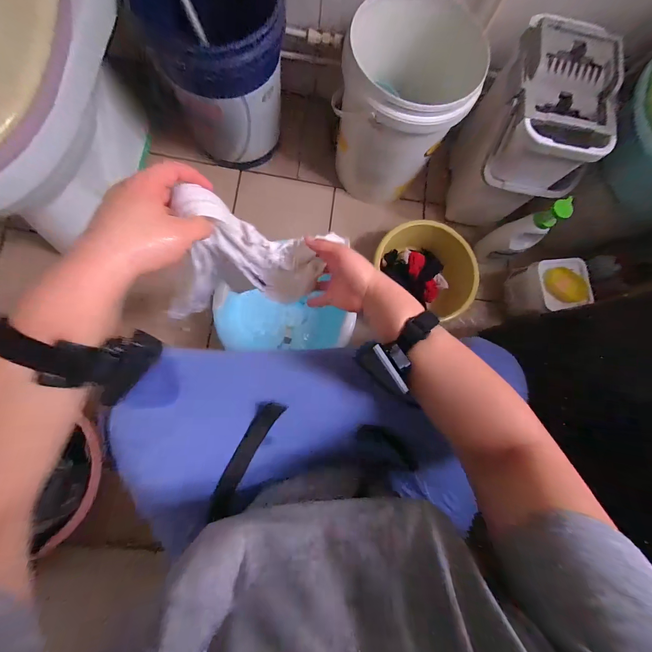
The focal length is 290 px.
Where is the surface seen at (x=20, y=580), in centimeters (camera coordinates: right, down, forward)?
(-22.9, 19.0, 21.7)

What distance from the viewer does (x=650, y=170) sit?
2.175ft

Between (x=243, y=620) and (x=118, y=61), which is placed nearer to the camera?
(x=243, y=620)

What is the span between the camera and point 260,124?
789 mm

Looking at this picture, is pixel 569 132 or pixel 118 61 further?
pixel 118 61

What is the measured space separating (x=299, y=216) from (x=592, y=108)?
0.76 meters

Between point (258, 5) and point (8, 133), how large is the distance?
58.8cm

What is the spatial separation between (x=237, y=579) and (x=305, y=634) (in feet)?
0.21

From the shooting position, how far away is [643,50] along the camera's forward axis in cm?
63.3

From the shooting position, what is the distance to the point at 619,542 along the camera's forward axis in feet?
0.67

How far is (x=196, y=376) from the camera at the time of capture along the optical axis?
0.38 meters

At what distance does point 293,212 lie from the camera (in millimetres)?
944

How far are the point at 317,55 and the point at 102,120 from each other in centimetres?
60.4

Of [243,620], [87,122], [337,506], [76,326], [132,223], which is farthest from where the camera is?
[87,122]

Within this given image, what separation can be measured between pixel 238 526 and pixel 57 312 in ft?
0.77

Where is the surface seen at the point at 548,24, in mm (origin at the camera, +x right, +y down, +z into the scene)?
(464, -631, 608)

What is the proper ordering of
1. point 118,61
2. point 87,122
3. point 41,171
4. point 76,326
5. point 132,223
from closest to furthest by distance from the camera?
point 76,326 → point 132,223 → point 41,171 → point 87,122 → point 118,61

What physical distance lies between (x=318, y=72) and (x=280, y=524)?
1078mm

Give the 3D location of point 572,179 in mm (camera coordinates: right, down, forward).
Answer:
(605, -358, 713)

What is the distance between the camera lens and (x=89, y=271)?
226 millimetres

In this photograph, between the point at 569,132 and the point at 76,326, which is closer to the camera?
the point at 76,326

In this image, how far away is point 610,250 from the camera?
2.505 feet

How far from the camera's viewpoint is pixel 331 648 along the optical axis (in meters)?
0.18
